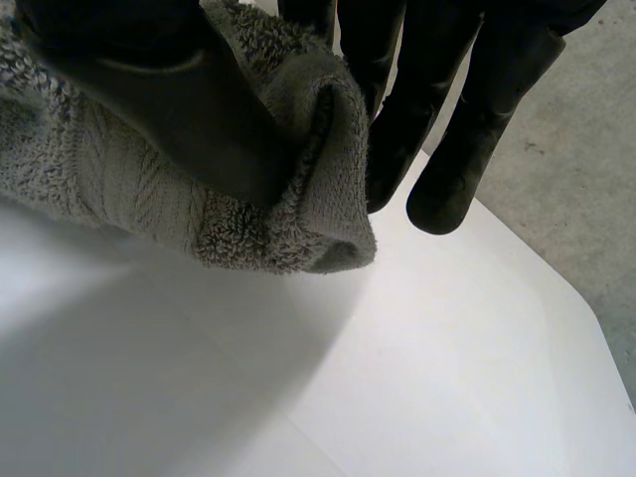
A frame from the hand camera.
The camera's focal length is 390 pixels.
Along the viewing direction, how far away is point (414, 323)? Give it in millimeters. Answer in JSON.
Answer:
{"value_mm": 255}
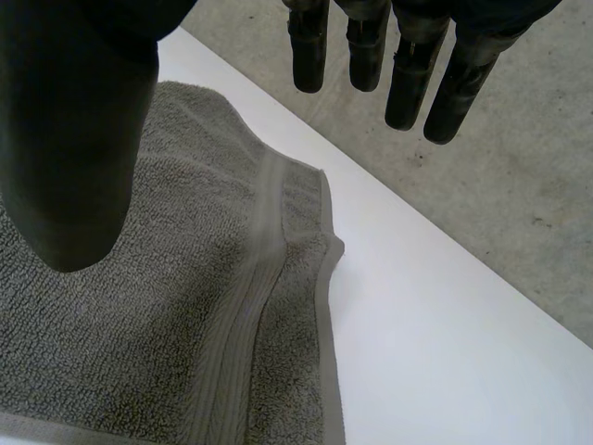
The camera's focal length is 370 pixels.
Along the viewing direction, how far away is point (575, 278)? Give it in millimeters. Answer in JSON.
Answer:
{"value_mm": 556}
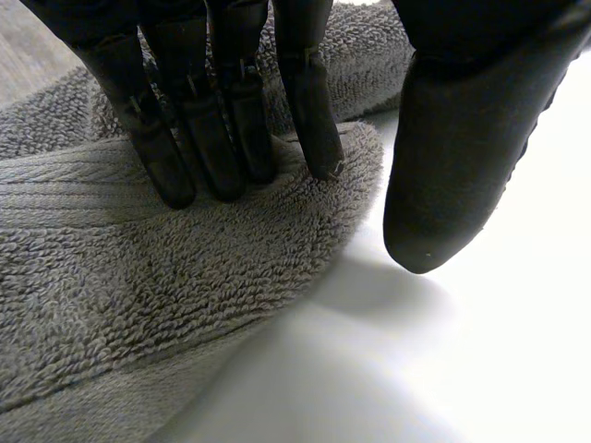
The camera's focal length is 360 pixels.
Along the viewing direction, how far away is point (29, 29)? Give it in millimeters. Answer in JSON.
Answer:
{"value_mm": 517}
